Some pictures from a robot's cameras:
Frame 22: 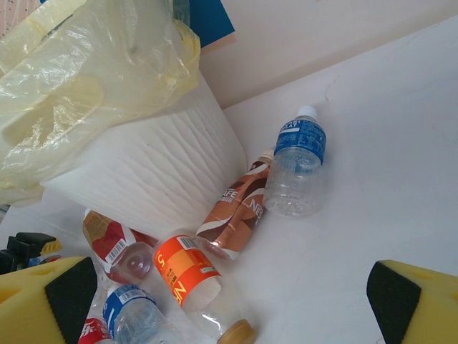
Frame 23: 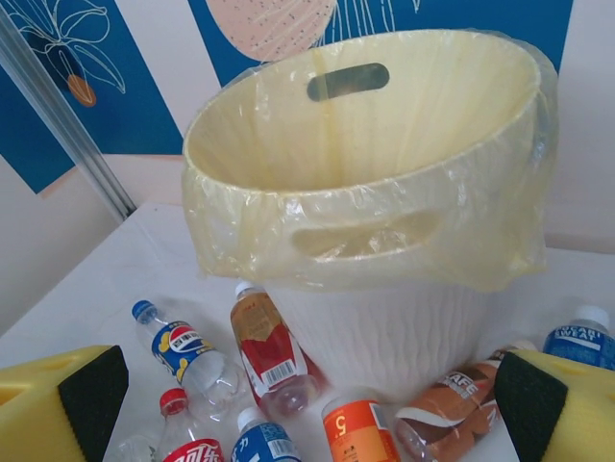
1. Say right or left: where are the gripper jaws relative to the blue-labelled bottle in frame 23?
Right.
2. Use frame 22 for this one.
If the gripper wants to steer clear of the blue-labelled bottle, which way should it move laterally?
Left.
